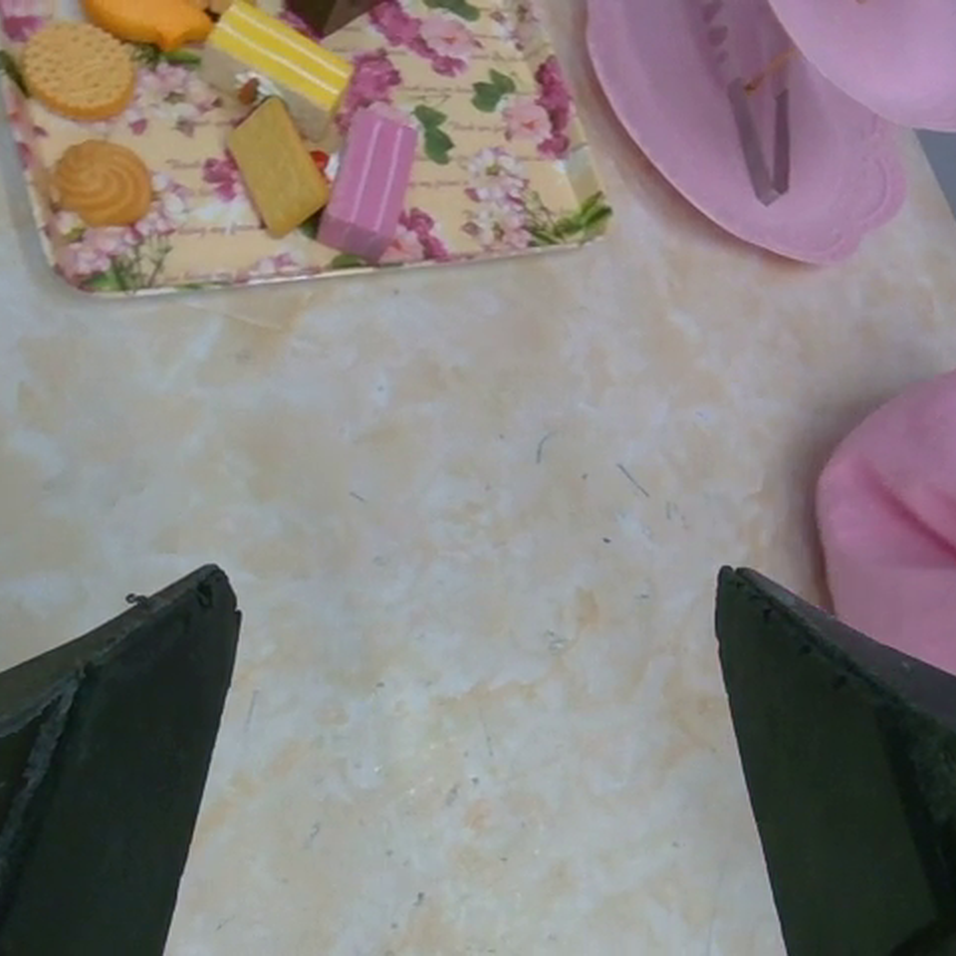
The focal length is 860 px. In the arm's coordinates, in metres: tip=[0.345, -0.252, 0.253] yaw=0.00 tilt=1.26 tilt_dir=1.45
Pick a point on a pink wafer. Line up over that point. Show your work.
Pink wafer: at (369, 190)
Going straight down, the gripper lands at: (266, 713)
Error right in the image ≈ 0.020 m
Error up in the image ≈ 0.238 m
Image right, in the arm's axes = (cos(yaw), sin(yaw)) = (cos(0.00), sin(0.00)) = (1.000, 0.000)
Image up, in the arm's axes = (-sin(yaw), cos(yaw)) = (0.000, 1.000)
Move = error right × image right + error up × image up = 0.020 × (1.000, 0.000) + 0.238 × (0.000, 1.000) = (0.020, 0.238) m
Goal = tip + move = (0.345, -0.252) + (0.020, 0.238) = (0.365, -0.014) m
Distance to move = √(0.020² + 0.238²) = 0.239 m
Lined up to begin with (within 0.02 m)? 0.239 ≥ 0.02, so no
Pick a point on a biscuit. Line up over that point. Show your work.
Biscuit: at (76, 60)
Going straight down, the gripper lands at: (266, 713)
Error right in the image ≈ -0.116 m
Error up in the image ≈ 0.279 m
Image right, in the arm's axes = (cos(yaw), sin(yaw)) = (cos(0.00), sin(0.00)) = (1.000, 0.000)
Image up, in the arm's axes = (-sin(yaw), cos(yaw)) = (0.000, 1.000)
Move = error right × image right + error up × image up = -0.116 × (1.000, 0.000) + 0.279 × (0.000, 1.000) = (-0.116, 0.279) m
Goal = tip + move = (0.345, -0.252) + (-0.116, 0.279) = (0.229, 0.027) m
Distance to move = √((-0.116)² + 0.279²) = 0.302 m
Lined up to begin with (within 0.02 m)? 0.302 ≥ 0.02, so no
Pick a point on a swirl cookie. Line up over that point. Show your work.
Swirl cookie: at (98, 178)
Going straight down, the gripper lands at: (266, 713)
Error right in the image ≈ -0.097 m
Error up in the image ≈ 0.220 m
Image right, in the arm's axes = (cos(yaw), sin(yaw)) = (cos(0.00), sin(0.00)) = (1.000, 0.000)
Image up, in the arm's axes = (-sin(yaw), cos(yaw)) = (0.000, 1.000)
Move = error right × image right + error up × image up = -0.097 × (1.000, 0.000) + 0.220 × (0.000, 1.000) = (-0.097, 0.220) m
Goal = tip + move = (0.345, -0.252) + (-0.097, 0.220) = (0.248, -0.032) m
Distance to move = √((-0.097)² + 0.220²) = 0.240 m
Lined up to begin with (within 0.02 m)? 0.240 ≥ 0.02, so no
